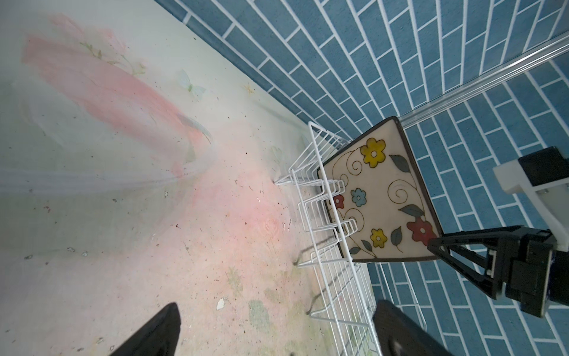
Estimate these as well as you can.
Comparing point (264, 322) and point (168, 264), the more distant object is point (264, 322).
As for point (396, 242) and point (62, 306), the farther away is point (396, 242).
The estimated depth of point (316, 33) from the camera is 40 cm.
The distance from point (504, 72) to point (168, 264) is 86 cm.
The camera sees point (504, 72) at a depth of 53 cm.
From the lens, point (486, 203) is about 52 cm away.
